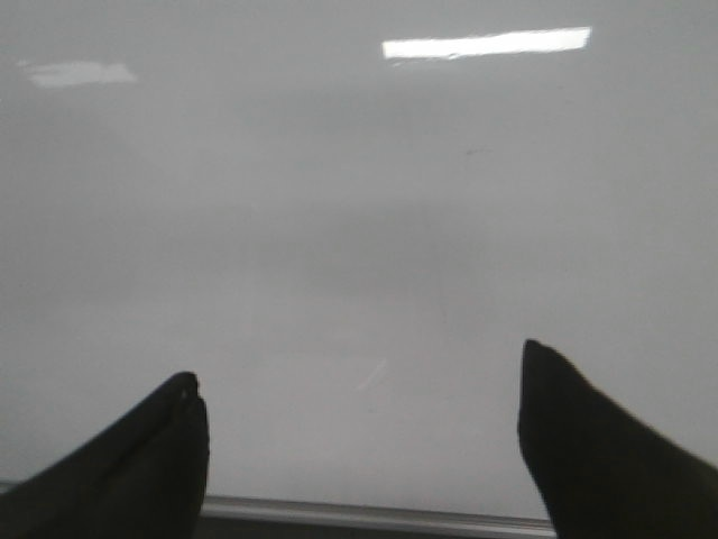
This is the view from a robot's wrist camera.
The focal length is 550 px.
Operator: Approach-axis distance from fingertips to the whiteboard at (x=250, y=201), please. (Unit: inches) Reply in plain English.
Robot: About 8.5 inches along the axis.
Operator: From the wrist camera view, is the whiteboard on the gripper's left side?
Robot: yes
